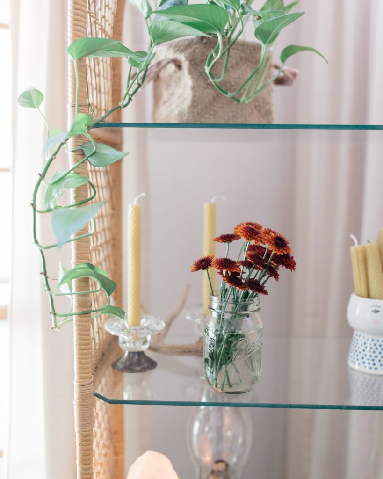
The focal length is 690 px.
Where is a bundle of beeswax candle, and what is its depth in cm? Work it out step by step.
Position in the image: (359, 270)
Edge pixels: (357, 245), (363, 297)
Size in pixels = √((363 - 357)² + (297 - 245)²) = 52 px
Physical size ≈ 7.3 cm
Depth = focal length × physical size / size in pixels = 690 × 7.3 / 52 = 96.9 cm
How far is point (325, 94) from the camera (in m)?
1.161
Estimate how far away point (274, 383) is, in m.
0.934
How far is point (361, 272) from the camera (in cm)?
96.6
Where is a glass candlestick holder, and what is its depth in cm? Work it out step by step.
Position in the image: (134, 343)
Edge pixels: (132, 372), (143, 315)
Size in pixels = √((143 - 132)² + (372 - 315)²) = 58 px
Physical size ≈ 8.3 cm
Depth = focal length × physical size / size in pixels = 690 × 8.3 / 58 = 98.7 cm
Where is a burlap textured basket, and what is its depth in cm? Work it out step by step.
Position in the image: (197, 88)
Edge pixels: (155, 76), (272, 95)
Size in pixels = √((272 - 155)² + (95 - 76)²) = 119 px
Physical size ≈ 16.1 cm
Depth = focal length × physical size / size in pixels = 690 × 16.1 / 119 = 93.4 cm
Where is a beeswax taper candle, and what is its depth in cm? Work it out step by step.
Position in the image: (134, 263)
Edge pixels: (134, 325), (139, 195)
Size in pixels = √((139 - 134)² + (325 - 195)²) = 130 px
Physical size ≈ 18.5 cm
Depth = focal length × physical size / size in pixels = 690 × 18.5 / 130 = 98.2 cm
